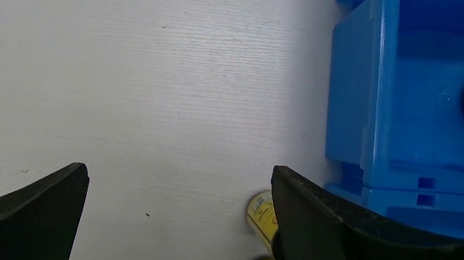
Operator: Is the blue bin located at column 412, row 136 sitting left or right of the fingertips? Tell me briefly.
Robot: The blue bin located at column 412, row 136? right.
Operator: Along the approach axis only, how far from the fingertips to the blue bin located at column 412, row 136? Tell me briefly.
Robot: About 12.0 cm, forward only.
